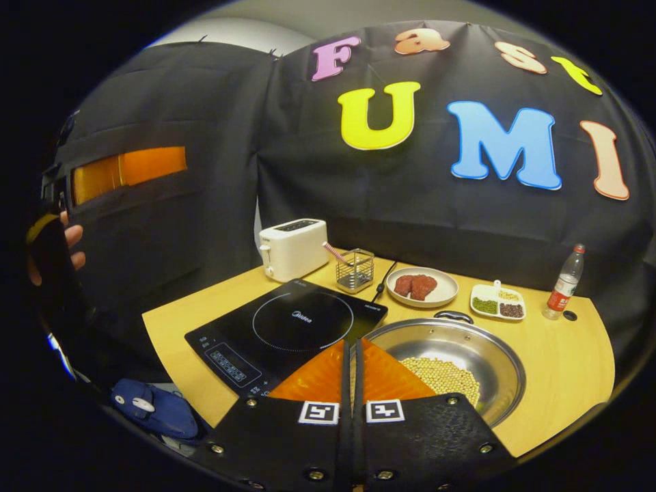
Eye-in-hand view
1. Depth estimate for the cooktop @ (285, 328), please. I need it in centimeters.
38.0 cm, roughly.
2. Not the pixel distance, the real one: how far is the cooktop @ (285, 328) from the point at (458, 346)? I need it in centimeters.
32.4 cm
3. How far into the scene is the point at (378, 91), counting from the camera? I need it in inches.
24.0 in, roughly.
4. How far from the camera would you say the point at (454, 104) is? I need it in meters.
The point at (454, 104) sits about 0.466 m away.
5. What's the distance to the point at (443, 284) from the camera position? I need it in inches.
About 23.2 in.
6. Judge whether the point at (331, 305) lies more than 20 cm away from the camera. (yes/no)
Yes.
